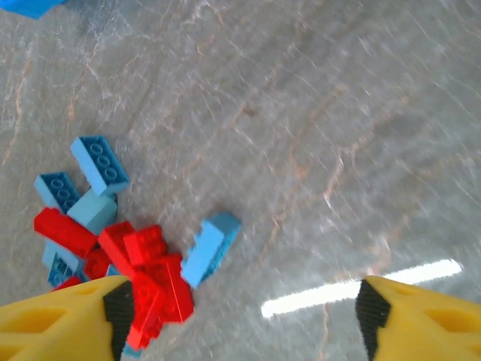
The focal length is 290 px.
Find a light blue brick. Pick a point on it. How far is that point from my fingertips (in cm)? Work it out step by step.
Where the fingertips would meet: at (244, 288), depth ≈ 9.3 cm
Light blue brick: at (104, 172), depth ≈ 30.3 cm
Ahead = object depth − fingertip depth = 30.3 − 9.3 = 21.0 cm
Right of the fingertips ≈ -14.5 cm
Down from the fingertips ≈ -4.1 cm
Distance = √(ahead² + right² + down²) = √(21.0² + (-14.5)² + (-4.1)²) = 25.8 cm
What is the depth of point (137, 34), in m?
0.29
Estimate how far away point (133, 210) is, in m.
0.32
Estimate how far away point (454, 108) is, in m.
0.18
